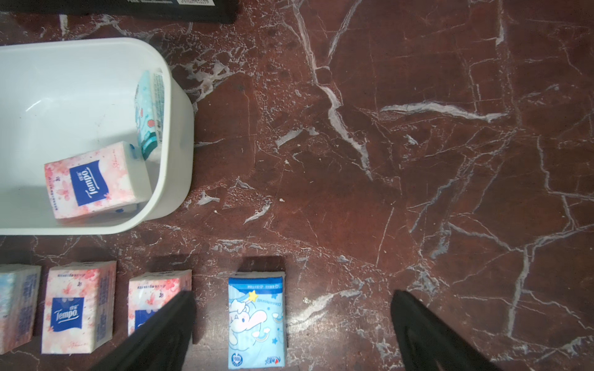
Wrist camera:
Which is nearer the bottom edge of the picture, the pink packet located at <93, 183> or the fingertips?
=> the fingertips
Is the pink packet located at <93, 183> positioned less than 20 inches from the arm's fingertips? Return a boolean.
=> true
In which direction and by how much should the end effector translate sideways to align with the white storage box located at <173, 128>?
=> left: 10.7 centimeters
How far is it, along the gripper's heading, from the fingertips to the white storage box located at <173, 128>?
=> 12.3 centimeters
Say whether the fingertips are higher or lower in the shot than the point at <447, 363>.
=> higher
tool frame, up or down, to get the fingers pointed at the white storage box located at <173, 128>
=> up
